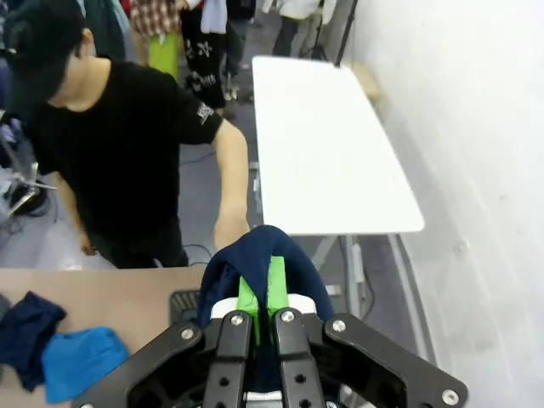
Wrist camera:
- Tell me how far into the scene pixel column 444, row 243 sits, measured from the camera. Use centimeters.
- 154.0 cm
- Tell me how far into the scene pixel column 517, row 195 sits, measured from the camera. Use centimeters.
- 101.3 cm
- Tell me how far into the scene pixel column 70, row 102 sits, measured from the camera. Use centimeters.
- 52.8 cm
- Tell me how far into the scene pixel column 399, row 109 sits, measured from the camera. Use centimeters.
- 196.0 cm
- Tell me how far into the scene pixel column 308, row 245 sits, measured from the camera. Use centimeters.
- 196.4 cm
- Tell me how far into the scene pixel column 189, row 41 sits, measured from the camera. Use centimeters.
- 198.8 cm
